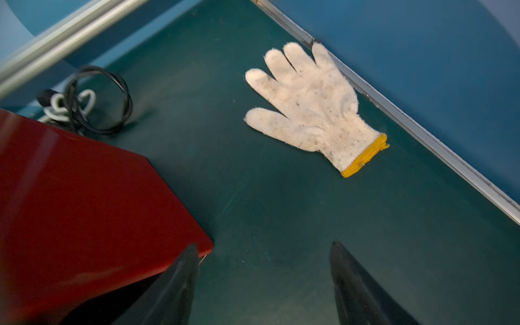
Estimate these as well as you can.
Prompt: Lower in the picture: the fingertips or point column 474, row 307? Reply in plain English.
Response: In the picture, point column 474, row 307 appears lower than the fingertips.

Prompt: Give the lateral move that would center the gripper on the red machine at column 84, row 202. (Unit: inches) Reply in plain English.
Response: Relative to the jaws, the side-to-side position of the red machine at column 84, row 202 is 5.3 inches left.

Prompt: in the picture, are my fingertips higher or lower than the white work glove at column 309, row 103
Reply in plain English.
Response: The fingertips are lower in the picture.

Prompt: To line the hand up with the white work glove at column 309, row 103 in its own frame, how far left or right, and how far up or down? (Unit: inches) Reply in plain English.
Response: The sideways and vertical offset from the gripper's axis to the white work glove at column 309, row 103 is 2.9 inches right and 1.4 inches up.

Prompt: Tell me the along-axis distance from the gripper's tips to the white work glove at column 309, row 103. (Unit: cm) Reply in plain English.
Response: Depth-wise, along the approach, the white work glove at column 309, row 103 lies in front of the fingers by 21.3 centimeters.

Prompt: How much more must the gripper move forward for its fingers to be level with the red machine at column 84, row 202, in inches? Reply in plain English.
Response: The axial distance from the jaws to the red machine at column 84, row 202 is 1.9 inches.

